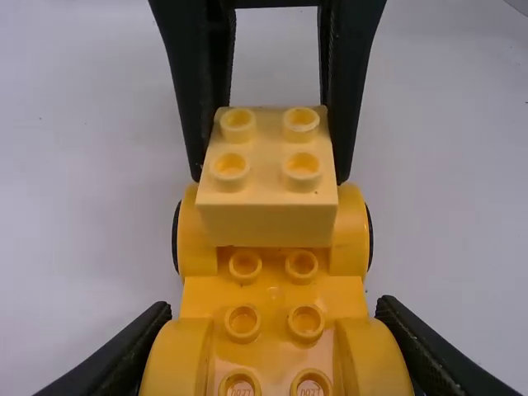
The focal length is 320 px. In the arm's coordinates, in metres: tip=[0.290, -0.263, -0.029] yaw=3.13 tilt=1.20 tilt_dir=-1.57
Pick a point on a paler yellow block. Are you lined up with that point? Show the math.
Paler yellow block: pixel (269, 223)
Going straight down, the gripper lands at: (272, 318)
Offset right in the image ≈ 0.001 m
Offset up in the image ≈ 0.009 m
Image right, in the arm's axes = (cos(yaw), sin(yaw)) = (cos(3.13), sin(3.13)) = (-1.000, 0.012)
Image up, in the arm's axes = (-sin(yaw), cos(yaw)) = (-0.012, -1.000)
Move = offset right × image right + offset up × image up = 0.001 × (-1.000, 0.012) + 0.009 × (-0.012, -1.000) = (-0.001, -0.009) m
Goal = tip + move = (0.290, -0.263) + (-0.001, -0.009) = (0.289, -0.272) m
Length of the move = √((-0.001)² + (-0.009)²) = 0.009 m
Lined up (within 0.02 m)? 0.009 < 0.02, so yes
